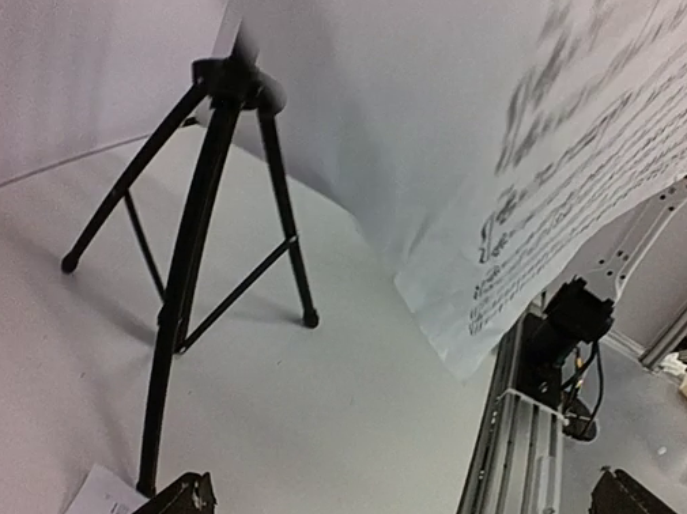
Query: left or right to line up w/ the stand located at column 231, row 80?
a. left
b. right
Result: a.
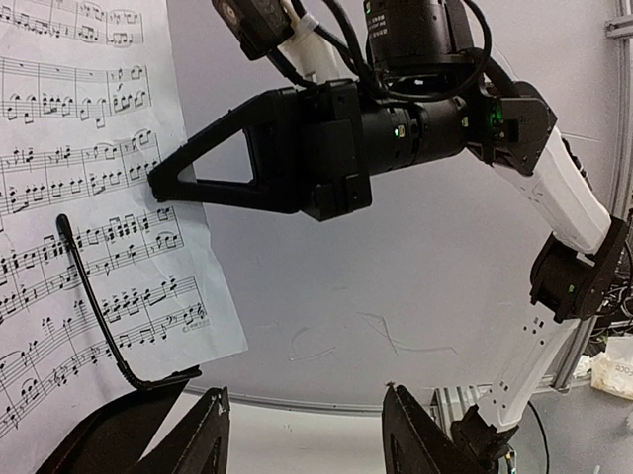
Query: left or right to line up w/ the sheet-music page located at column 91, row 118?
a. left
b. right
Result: a.
